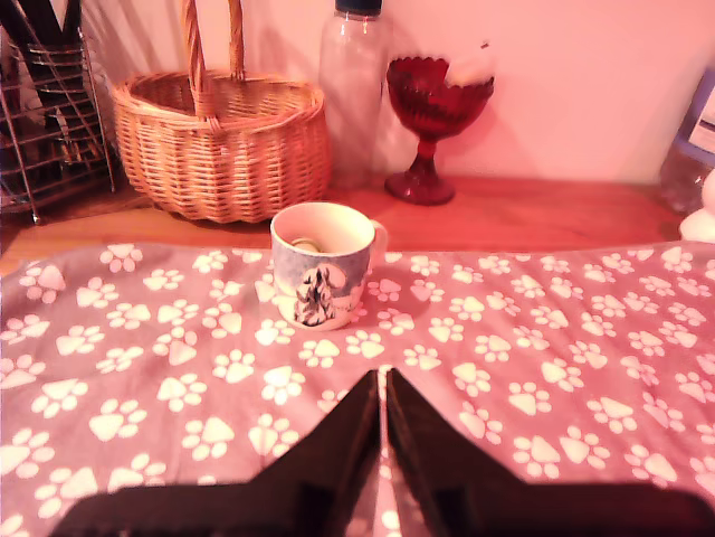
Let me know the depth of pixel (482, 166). 71.7 centimeters.
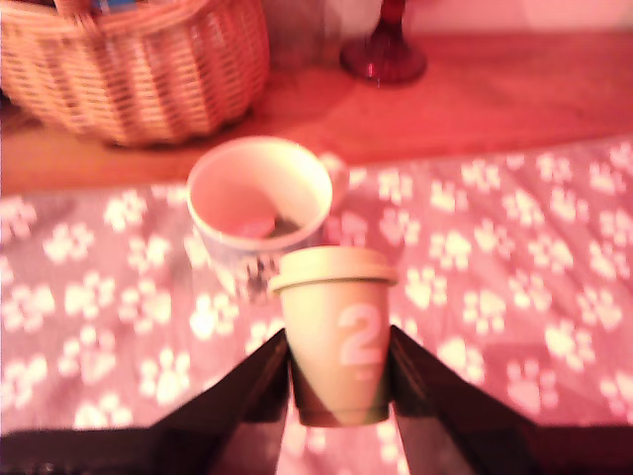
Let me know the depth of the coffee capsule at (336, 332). 10.7 centimeters.
